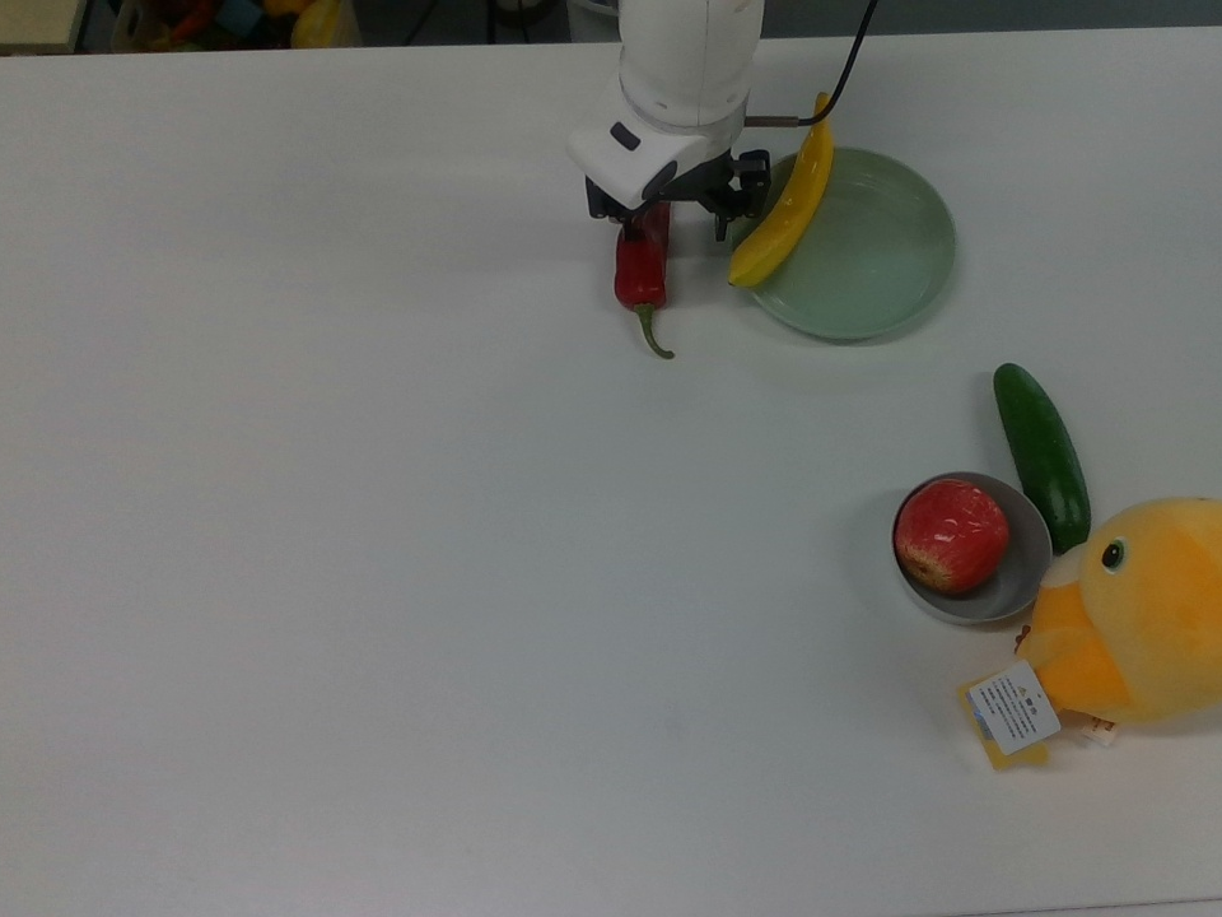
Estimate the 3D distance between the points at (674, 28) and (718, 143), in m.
0.12
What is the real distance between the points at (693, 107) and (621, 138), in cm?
5.4
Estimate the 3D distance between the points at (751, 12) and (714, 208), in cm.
24.2
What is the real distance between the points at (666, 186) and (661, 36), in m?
0.17
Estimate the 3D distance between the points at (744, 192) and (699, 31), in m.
0.27
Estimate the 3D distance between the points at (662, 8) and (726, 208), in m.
0.27
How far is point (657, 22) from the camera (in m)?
0.65
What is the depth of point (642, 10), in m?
0.65
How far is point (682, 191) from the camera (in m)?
0.83
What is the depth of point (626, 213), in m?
0.90
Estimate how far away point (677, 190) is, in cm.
82.5
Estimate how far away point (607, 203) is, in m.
0.89
